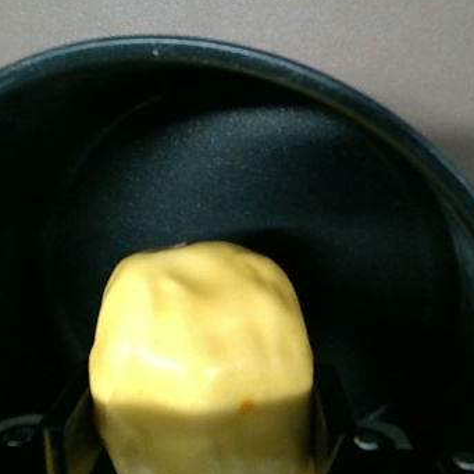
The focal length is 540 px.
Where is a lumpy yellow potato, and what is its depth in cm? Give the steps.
Position in the image: (198, 394)
Edge pixels: (91, 395), (313, 378)
Span in the image = √((313 − 91)² + (395 − 378)²) = 223 px
Real span ≈ 5.4 cm
Depth = focal length × real span / span in the image = 540 × 5.4 / 223 = 13.1 cm
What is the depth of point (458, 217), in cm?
11.4
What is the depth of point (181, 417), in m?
0.120
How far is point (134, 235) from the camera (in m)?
0.209
